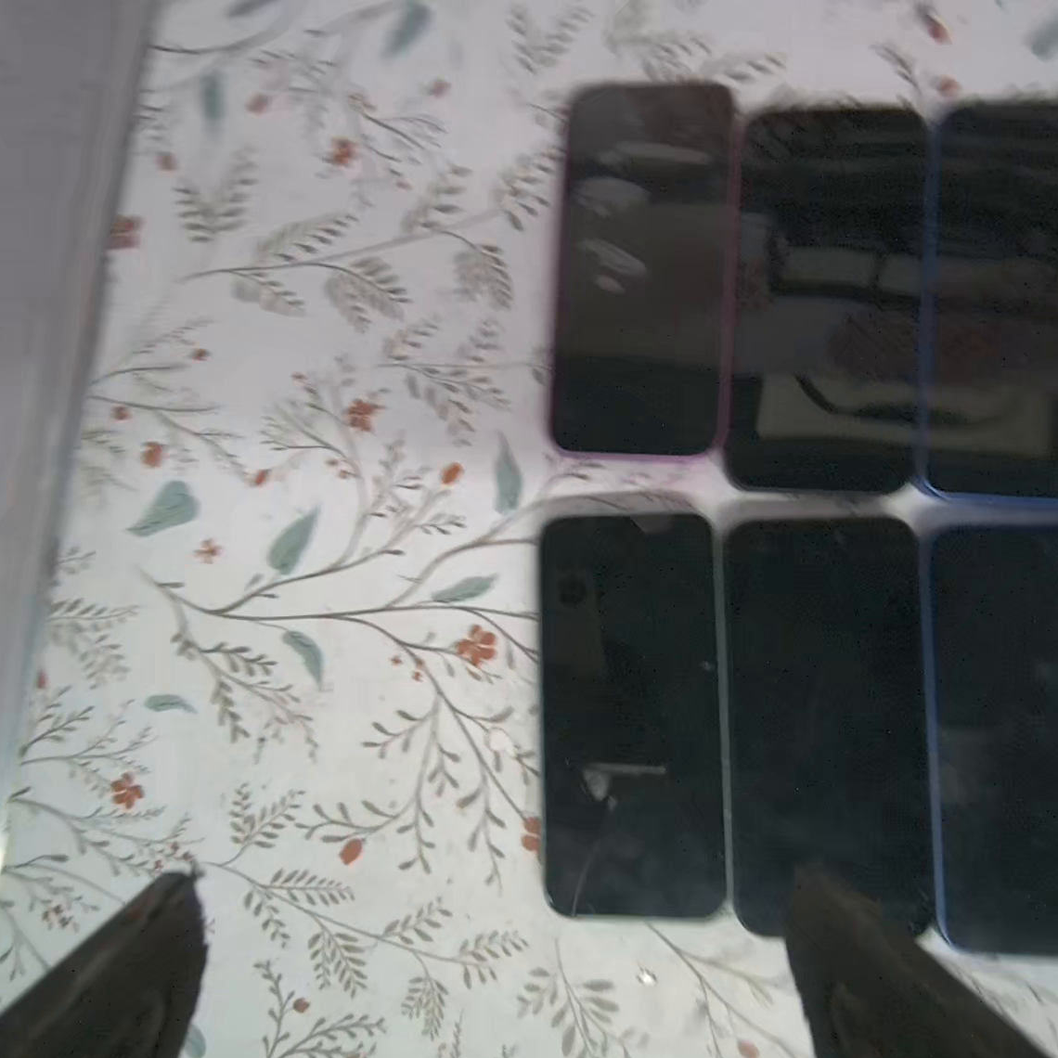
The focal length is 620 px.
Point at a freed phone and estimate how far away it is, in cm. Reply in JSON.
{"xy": [1029, 164], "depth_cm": 24.3}
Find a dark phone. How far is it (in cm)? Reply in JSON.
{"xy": [1029, 589], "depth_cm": 23.0}
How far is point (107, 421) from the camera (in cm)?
28.3
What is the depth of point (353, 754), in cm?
25.9
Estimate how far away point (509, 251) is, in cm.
26.9
